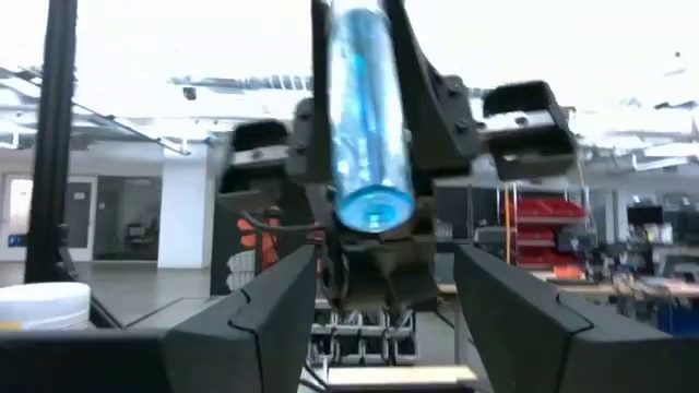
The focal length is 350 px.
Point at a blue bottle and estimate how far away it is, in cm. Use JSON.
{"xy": [375, 200], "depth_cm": 11.5}
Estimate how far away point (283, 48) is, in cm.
352.0
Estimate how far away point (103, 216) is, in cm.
491.2
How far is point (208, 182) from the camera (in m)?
5.248
